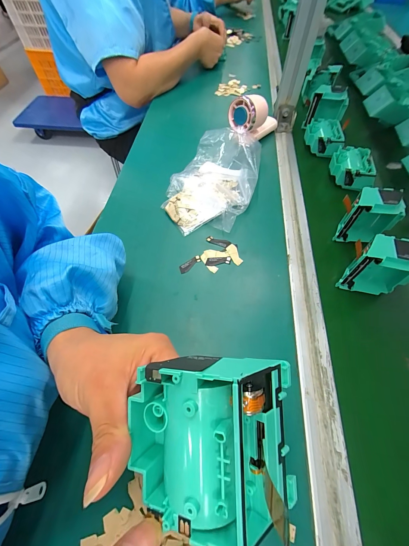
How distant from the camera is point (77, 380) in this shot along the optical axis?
0.151 metres

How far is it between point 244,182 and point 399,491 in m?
0.430

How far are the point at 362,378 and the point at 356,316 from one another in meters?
0.081

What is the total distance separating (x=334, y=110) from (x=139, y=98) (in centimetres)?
45.9

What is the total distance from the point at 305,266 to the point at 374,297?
9.5 centimetres

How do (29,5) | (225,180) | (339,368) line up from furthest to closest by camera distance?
(29,5) > (225,180) > (339,368)

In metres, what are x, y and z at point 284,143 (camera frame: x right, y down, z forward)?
(0.171, -0.275, 0.520)

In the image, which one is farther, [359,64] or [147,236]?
[359,64]

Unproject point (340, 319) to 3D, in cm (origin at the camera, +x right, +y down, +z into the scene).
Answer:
(19.1, 6.5, 34.2)

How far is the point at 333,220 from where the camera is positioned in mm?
410

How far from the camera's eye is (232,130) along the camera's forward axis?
461 mm

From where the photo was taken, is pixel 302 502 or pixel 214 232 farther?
pixel 214 232

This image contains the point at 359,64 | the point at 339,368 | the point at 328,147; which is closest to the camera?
the point at 339,368

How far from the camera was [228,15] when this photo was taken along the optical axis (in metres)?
1.072

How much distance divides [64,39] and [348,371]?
961 millimetres

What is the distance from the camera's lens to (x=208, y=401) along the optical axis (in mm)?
116

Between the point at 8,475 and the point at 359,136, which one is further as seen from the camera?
the point at 359,136

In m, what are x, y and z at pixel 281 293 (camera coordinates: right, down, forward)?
(0.102, 0.028, 0.325)

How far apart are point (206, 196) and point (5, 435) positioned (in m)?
0.361

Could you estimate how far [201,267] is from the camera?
0.349 m

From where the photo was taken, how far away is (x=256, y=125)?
0.478m

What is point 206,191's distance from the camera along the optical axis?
0.407m

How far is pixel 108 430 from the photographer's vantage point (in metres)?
0.127
